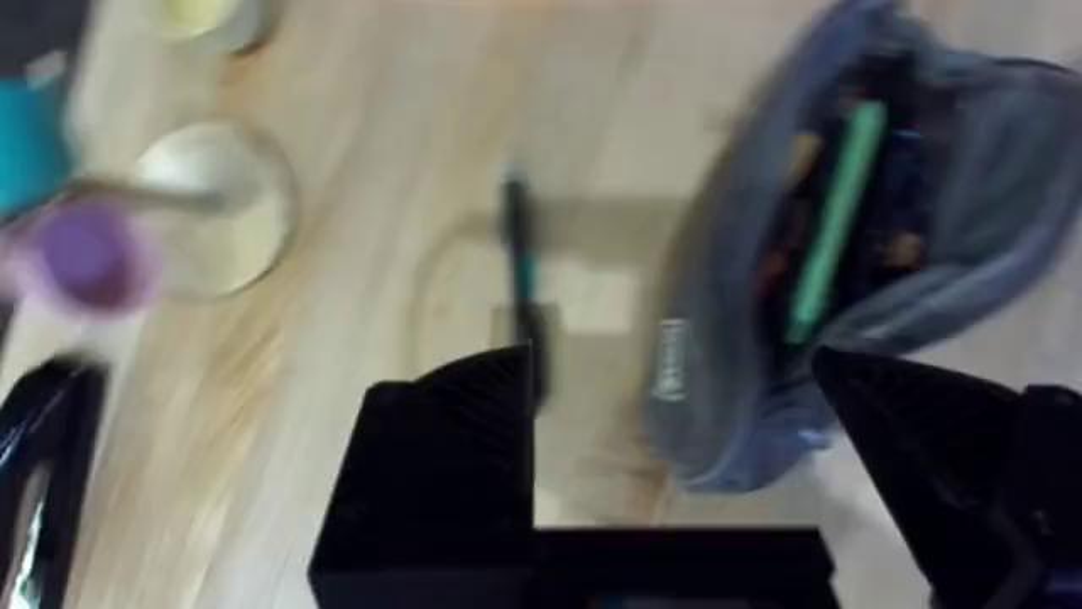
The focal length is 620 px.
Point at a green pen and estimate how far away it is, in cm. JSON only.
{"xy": [842, 207], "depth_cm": 27.3}
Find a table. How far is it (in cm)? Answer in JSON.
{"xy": [340, 357], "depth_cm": 35.5}
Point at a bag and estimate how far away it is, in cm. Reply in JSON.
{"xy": [947, 203], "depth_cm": 26.7}
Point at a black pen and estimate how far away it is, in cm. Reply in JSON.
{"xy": [521, 279], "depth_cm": 33.1}
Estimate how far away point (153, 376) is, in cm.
37.5
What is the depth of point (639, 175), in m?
0.324
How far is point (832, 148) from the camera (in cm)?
27.4
